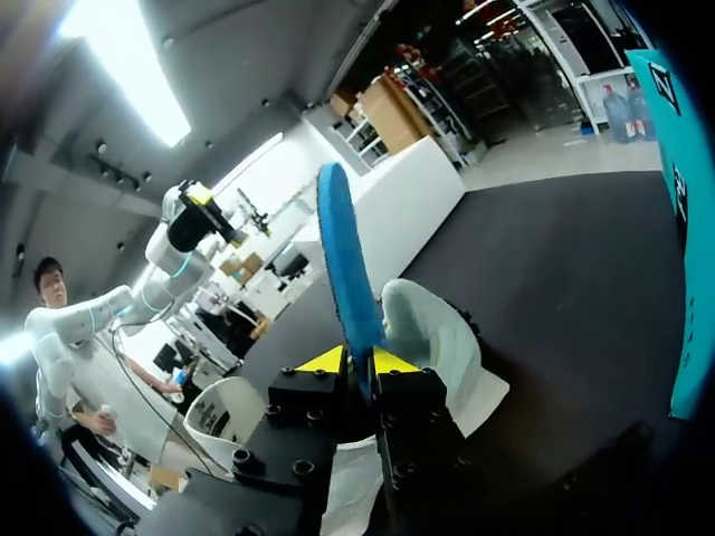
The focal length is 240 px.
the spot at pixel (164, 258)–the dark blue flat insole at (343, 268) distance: 20.7in
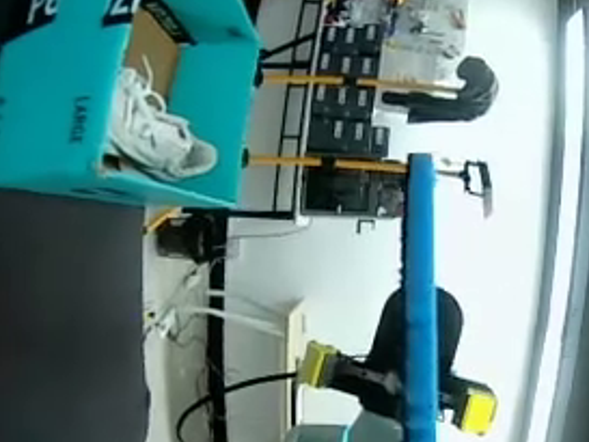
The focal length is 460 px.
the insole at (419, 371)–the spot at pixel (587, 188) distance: 127.2in
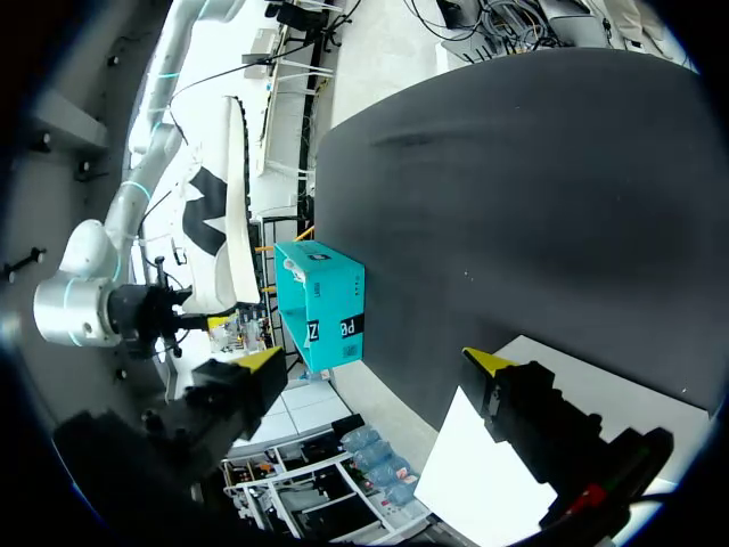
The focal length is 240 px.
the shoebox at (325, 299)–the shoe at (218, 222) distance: 14.3in
